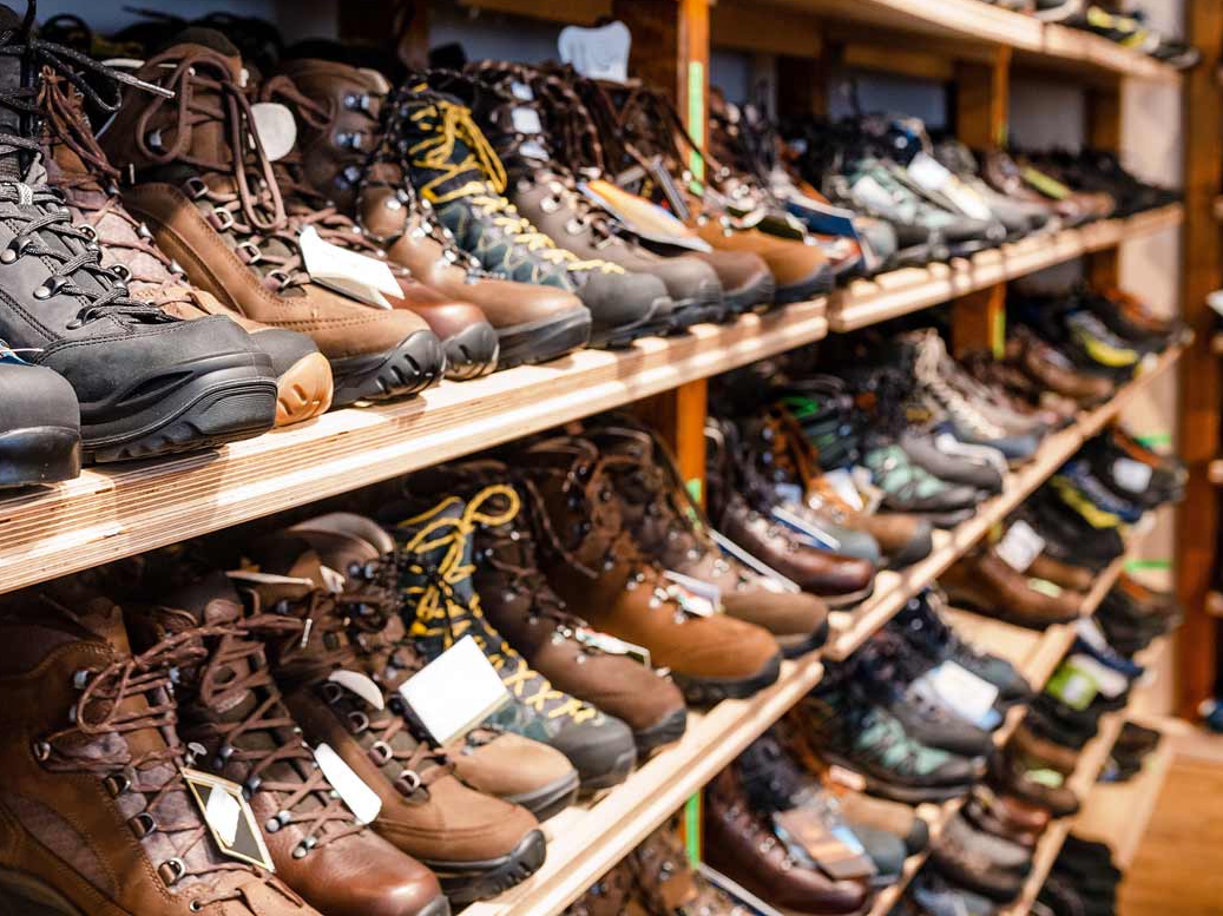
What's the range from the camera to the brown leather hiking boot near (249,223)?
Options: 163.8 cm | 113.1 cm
113.1 cm
